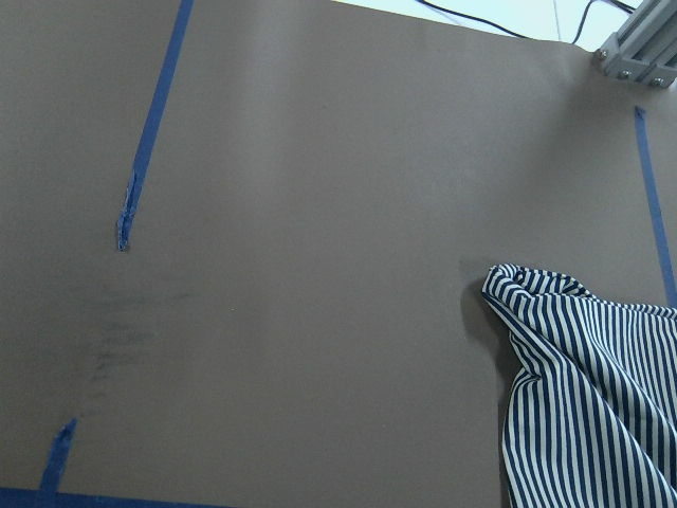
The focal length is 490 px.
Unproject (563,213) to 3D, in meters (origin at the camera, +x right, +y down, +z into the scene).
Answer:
(0.175, -0.034, 0.384)

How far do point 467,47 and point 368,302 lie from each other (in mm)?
255

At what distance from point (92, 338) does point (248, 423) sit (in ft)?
0.346

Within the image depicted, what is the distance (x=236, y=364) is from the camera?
30.0 cm

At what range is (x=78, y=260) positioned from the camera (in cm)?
30.7

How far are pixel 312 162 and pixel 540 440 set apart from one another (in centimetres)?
24.3

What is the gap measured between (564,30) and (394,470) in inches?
23.11

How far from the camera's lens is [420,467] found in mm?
296

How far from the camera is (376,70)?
0.405 metres

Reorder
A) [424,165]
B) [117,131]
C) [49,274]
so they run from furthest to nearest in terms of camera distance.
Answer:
[424,165] > [117,131] > [49,274]

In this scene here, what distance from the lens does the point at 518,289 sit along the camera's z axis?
0.343 meters

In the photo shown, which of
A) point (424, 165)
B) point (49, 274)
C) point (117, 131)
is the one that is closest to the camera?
point (49, 274)

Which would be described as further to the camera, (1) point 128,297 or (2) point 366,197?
(2) point 366,197

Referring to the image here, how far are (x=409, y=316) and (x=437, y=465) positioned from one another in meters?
0.093

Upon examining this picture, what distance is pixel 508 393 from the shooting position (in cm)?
32.4

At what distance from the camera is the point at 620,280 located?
372mm

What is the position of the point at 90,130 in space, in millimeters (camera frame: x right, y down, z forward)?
(-173, -88, 342)

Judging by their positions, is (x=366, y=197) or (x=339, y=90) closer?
(x=366, y=197)

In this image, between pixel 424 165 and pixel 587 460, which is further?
pixel 424 165

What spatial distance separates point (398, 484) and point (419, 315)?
0.105 metres

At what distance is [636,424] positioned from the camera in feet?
1.059

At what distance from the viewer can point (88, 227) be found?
316 millimetres

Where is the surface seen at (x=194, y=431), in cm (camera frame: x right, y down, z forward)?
(-8.3, 10.0, 28.3)
